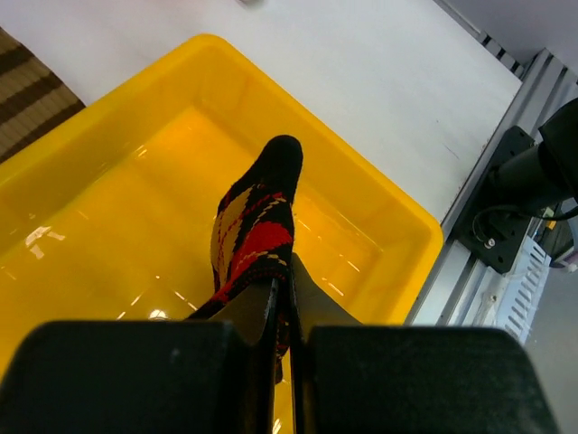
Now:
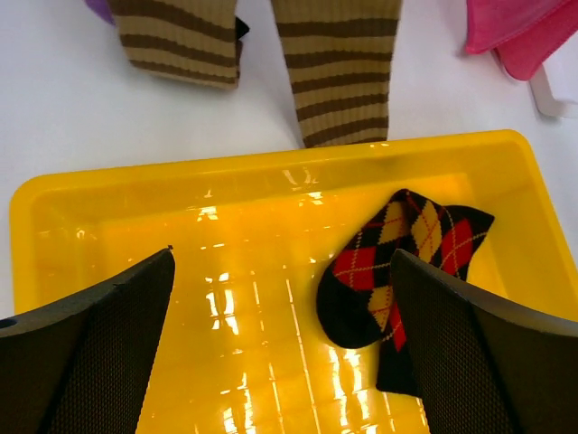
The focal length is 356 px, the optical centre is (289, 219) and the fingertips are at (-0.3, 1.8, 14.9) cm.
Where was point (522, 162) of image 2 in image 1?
[230, 60]
